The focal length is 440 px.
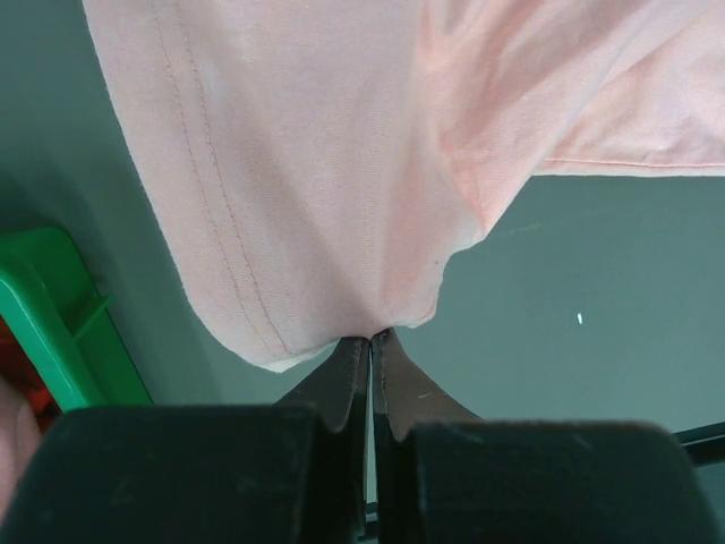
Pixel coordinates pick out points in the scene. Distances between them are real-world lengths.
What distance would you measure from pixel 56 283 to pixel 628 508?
218 millimetres

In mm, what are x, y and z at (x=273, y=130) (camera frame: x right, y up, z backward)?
(-37, 56, -173)

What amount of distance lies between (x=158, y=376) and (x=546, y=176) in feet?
0.769

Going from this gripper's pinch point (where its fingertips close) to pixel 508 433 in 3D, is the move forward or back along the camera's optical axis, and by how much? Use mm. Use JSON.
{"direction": "back", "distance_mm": 117}

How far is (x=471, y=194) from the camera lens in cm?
19.0

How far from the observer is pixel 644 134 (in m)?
0.197

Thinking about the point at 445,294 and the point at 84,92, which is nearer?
the point at 84,92

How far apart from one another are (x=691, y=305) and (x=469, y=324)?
0.431 feet

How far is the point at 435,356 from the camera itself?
259 mm

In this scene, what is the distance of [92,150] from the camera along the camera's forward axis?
0.191 m

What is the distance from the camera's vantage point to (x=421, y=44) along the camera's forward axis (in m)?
0.177

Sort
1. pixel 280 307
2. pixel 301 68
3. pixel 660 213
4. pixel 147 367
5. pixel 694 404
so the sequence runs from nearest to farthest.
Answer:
pixel 280 307, pixel 301 68, pixel 660 213, pixel 147 367, pixel 694 404

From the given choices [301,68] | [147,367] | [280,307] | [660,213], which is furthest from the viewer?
[147,367]

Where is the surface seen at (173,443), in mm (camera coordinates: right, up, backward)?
(-14, -13, -32)

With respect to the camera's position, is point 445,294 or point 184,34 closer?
point 184,34

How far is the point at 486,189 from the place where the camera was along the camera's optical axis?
19.1 centimetres

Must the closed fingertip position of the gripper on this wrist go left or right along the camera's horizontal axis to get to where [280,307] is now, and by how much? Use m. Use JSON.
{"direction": "left", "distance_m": 0.030}

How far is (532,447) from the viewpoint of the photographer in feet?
0.105

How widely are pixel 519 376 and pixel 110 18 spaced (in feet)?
0.882

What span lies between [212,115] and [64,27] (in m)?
0.068

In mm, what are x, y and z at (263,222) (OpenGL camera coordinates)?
(-34, 16, -144)

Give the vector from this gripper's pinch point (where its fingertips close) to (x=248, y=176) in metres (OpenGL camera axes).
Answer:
(-0.046, 0.056, -0.019)

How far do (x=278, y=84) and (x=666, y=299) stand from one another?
0.238m

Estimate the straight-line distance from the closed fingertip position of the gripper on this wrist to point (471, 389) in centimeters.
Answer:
14.9

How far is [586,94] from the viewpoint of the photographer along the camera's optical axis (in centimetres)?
18.2

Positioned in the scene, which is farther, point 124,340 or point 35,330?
point 124,340

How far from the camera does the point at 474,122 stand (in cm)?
18.9
